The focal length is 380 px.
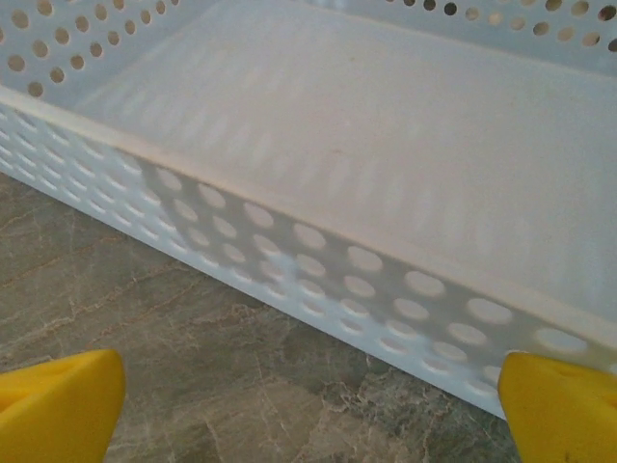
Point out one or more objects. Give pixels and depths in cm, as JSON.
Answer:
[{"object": "basket", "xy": [318, 246], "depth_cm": 9.4}]

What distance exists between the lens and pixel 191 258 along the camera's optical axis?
14.9 centimetres

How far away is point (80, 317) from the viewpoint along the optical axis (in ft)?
0.503

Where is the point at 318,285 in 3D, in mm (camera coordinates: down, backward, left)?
(17, -111, -2)

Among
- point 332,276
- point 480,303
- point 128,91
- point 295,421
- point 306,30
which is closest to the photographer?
point 480,303

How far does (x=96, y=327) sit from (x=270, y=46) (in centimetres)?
21.6

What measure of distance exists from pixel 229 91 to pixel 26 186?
0.412 ft

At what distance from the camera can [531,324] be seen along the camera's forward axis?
0.078m

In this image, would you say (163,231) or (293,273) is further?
(163,231)

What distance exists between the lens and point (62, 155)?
0.128 m

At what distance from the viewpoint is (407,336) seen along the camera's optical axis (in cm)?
11.0

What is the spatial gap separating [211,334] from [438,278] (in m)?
0.101

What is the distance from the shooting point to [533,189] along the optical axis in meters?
0.190

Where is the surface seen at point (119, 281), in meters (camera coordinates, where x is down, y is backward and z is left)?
(0.023, -0.163, 0.084)

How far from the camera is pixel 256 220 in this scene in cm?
9.8

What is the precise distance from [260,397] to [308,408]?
0.69 inches

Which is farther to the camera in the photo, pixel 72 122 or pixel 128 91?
pixel 128 91

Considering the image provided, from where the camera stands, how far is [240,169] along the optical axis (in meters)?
0.199
